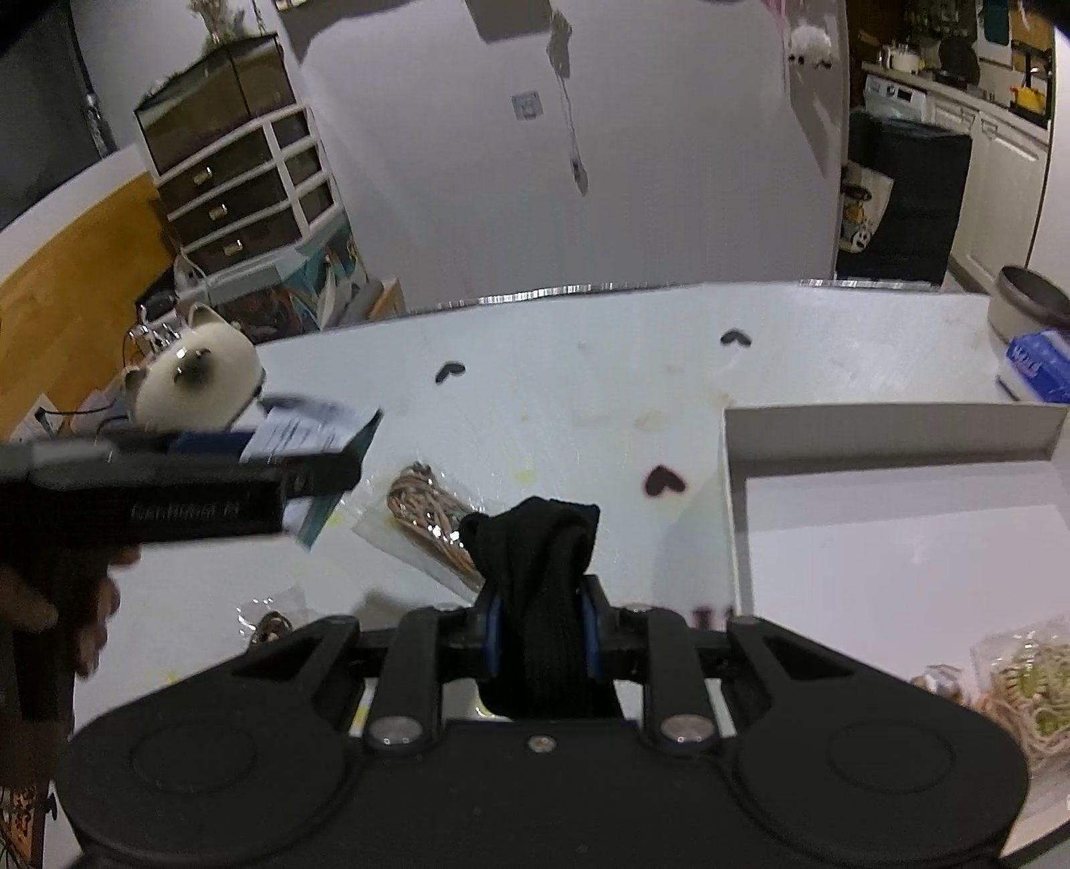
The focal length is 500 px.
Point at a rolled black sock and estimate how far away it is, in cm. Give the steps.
Pixel: (542, 569)
Edge pixels: (485, 616), (600, 604)
Span in the image = √((600 − 485)² + (616 − 604)²) = 116 px
Real span ≈ 2.6 cm
Distance = focal length × real span / span in the image = 500 × 2.6 / 116 = 11.2 cm
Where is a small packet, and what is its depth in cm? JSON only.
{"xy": [271, 619], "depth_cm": 28.2}
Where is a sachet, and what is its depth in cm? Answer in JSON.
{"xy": [301, 428], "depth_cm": 20.2}
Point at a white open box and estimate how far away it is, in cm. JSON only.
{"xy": [890, 535], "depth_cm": 25.9}
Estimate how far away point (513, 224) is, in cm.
104.0
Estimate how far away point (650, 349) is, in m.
0.421
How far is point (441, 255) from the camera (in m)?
1.110
